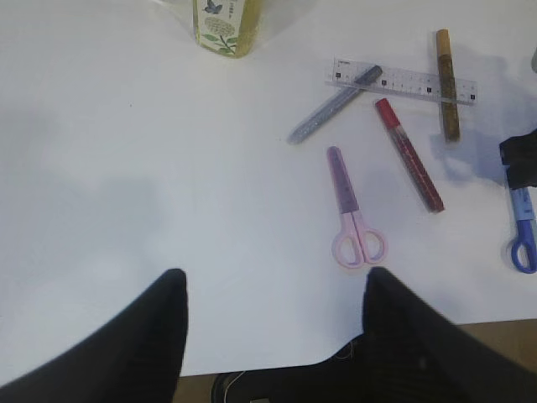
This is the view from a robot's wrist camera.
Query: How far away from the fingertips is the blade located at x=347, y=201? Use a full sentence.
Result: Measured from the fingertips, the blade located at x=347, y=201 is 29.6 centimeters away.
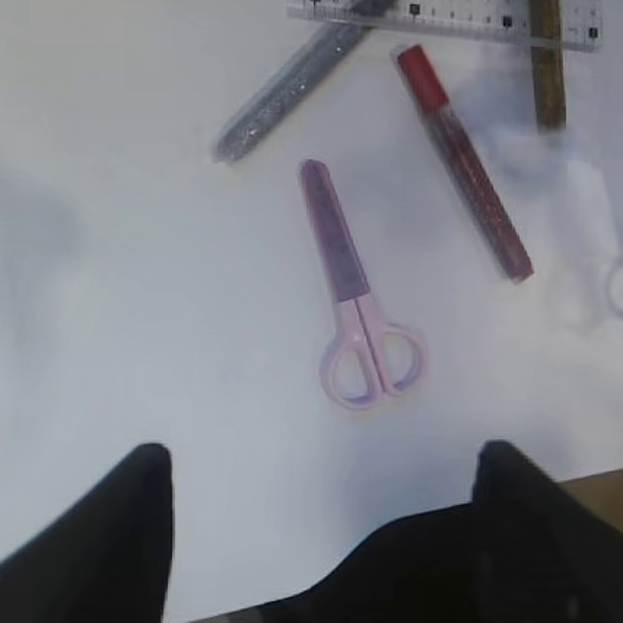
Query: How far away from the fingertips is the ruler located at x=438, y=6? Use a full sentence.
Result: Measured from the fingertips, the ruler located at x=438, y=6 is 30.2 centimeters away.
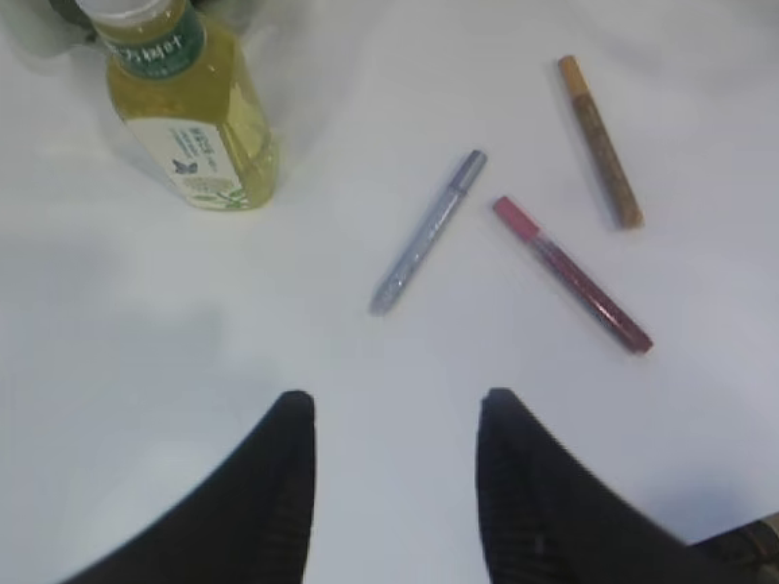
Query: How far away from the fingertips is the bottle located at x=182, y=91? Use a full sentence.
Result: Measured from the fingertips, the bottle located at x=182, y=91 is 23.6 centimeters away.
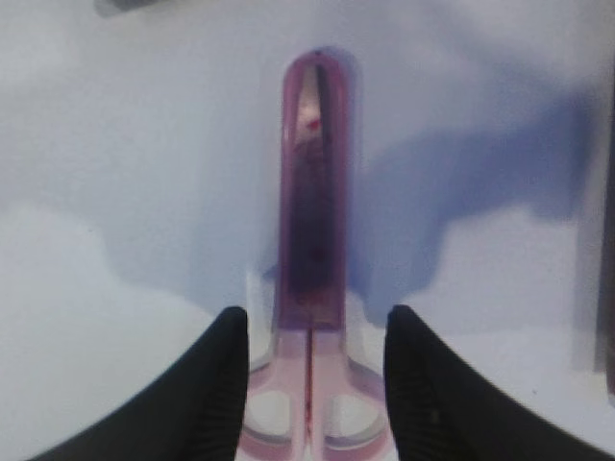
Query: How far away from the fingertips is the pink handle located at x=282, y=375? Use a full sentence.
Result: Measured from the fingertips, the pink handle located at x=282, y=375 is 2.6 centimeters away.
